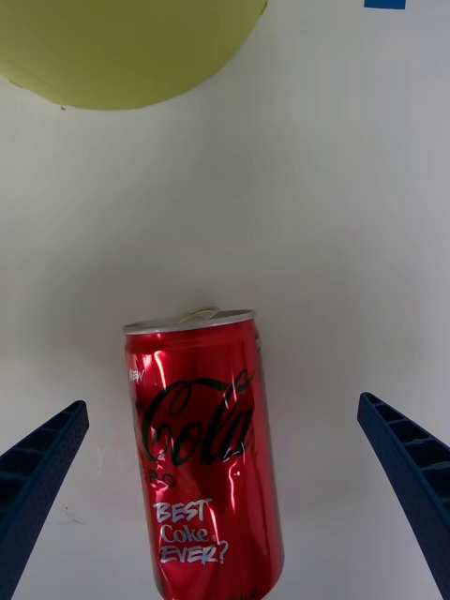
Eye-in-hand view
Query: From the camera's point of view, is the point at (368, 233) more than 7.6 centimetres away? Answer in JSON.
Result: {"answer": true}
Query: Which is farther from the spot the photo was taken from, the light green bin at (121, 52) or the point at (94, 438)? Answer in JSON.
Result: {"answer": "point at (94, 438)"}
Query: Depth estimate for the point at (160, 185), please. (Unit: cm) Answer in JSON.
Result: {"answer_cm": 17.2}
Query: what is distance of the point at (389, 127) to the camera
(Unit: cm) Answer in JSON.
Result: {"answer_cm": 17.0}
Query: Taking depth into account, what's the distance between the light green bin at (121, 52) and the point at (94, 438)? (Unit: cm) Answer in JSON.
Result: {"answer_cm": 16.3}
Query: What's the 3D distance the point at (191, 548) to the point at (412, 178)? (Unit: cm) Answer in JSON.
Result: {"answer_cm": 17.9}
Query: Compare the depth of the point at (412, 178) and the point at (191, 548). Which is farther? Answer in JSON.
Result: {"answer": "point at (412, 178)"}
